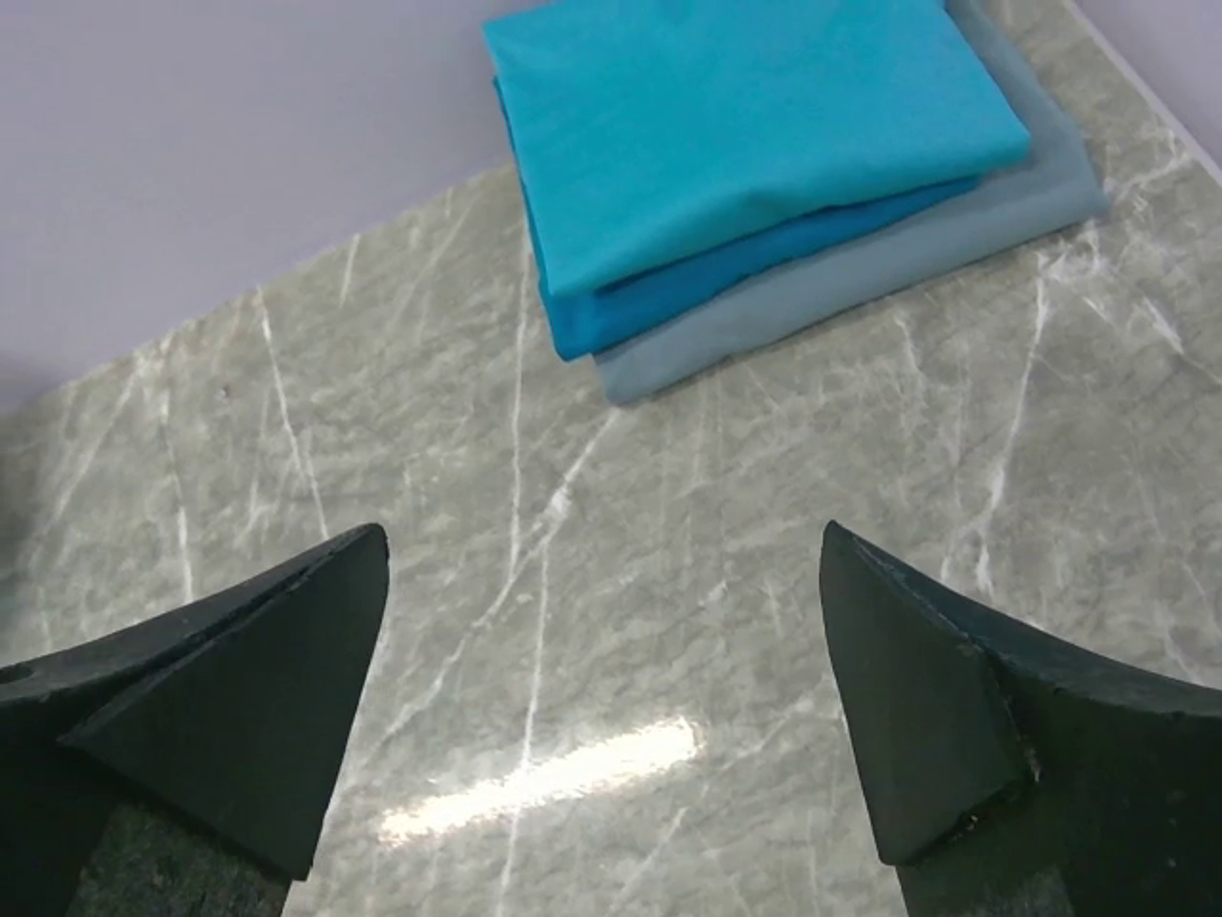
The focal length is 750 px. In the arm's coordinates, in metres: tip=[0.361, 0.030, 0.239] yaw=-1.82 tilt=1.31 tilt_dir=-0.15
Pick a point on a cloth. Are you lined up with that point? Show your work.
Cloth: pixel (684, 125)
Going straight down, the gripper lands at: (794, 683)
Gap right in the picture: about -0.015 m
Gap up in the picture: about 0.253 m
Picture right, in the arm's axes = (cos(yaw), sin(yaw)) = (cos(-1.82), sin(-1.82)) = (-0.247, -0.969)
Picture up, in the arm's axes = (-sin(yaw), cos(yaw)) = (0.969, -0.247)
Move = gap right * picture right + gap up * picture up = -0.015 * (-0.247, -0.969) + 0.253 * (0.969, -0.247) = (0.249, -0.048) m
Goal = tip + move = (0.361, 0.030) + (0.249, -0.048) = (0.610, -0.018) m
Length of the move = sqrt(0.249^2 + (-0.048)^2) = 0.254 m
Lined up (within 0.02 m)? 0.254 >= 0.02, so no
